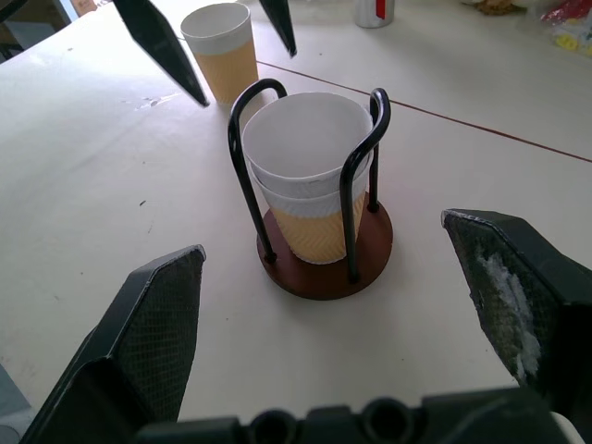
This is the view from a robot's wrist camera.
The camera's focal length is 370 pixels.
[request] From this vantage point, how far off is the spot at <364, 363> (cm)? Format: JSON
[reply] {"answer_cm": 22.6}
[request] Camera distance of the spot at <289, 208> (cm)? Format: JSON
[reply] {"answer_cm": 20.3}
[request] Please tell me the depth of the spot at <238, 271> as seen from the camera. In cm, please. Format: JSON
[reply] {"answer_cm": 27.6}
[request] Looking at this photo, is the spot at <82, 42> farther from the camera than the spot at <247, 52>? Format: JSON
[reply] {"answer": true}
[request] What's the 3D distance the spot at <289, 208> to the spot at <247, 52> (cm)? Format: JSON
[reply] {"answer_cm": 24.0}
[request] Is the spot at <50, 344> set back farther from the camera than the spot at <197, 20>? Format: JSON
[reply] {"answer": false}
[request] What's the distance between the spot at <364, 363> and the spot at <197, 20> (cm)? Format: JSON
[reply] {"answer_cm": 35.9}
